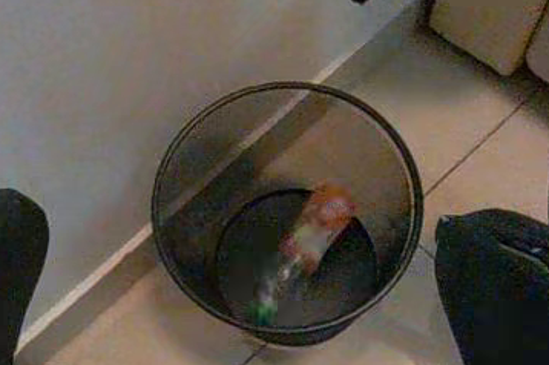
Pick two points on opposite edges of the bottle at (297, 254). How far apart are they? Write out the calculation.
True size: about 5.2 cm
Edge pixels: (280, 243), (316, 267)
Size in the image = sqrt((316 - 280)^2 + (267 - 243)^2) = 43 px
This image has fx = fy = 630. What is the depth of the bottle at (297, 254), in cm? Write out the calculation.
Depth = focal length * true size / size in the image = 630 * 5.2 / 43 = 76.2 cm
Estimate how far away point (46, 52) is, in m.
0.48
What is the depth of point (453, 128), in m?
0.84
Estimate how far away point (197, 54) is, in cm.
62.2
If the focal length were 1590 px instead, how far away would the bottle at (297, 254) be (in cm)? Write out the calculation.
Depth = focal length * true size / size in the image = 1590 * 5.2 / 43 = 192.3 cm
